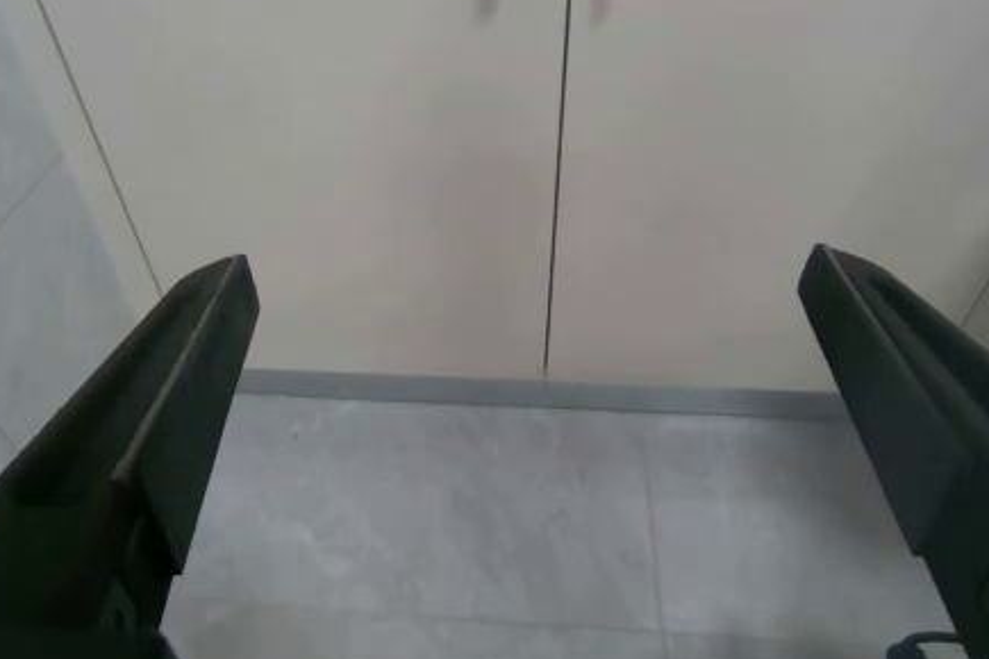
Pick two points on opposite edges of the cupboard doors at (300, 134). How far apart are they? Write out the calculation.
True span ≈ 37.8 cm
Opposite edges: (96, 134), (555, 134)
Span in pixels = 555 - 96 = 459 px
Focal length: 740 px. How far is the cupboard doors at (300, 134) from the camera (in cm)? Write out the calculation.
Depth = focal length * true span / span in pixels = 740 * 37.8 / 459 = 60.9 cm
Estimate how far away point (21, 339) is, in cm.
58.4
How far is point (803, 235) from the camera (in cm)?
64.6
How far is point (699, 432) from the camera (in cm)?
88.5
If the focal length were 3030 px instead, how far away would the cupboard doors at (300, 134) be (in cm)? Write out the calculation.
Depth = focal length * true span / span in pixels = 3030 * 37.8 / 459 = 249.5 cm
